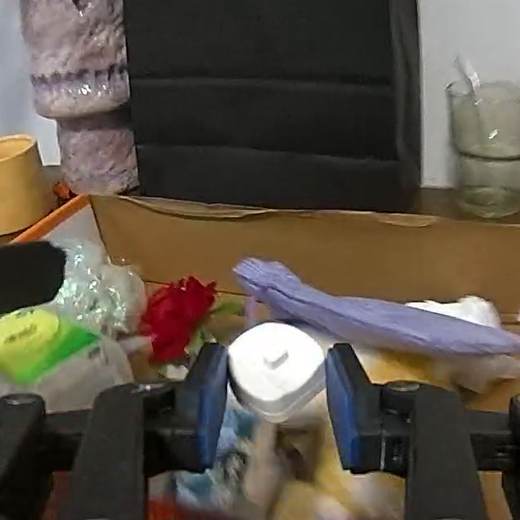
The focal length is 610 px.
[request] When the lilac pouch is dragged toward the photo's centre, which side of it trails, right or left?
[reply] right
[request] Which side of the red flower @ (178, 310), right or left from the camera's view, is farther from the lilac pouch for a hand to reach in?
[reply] left
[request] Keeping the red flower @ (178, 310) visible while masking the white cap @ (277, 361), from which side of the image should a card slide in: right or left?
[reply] right
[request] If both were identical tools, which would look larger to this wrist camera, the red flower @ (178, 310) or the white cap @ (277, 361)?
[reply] the white cap
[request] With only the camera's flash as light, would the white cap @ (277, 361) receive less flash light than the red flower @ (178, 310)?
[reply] no
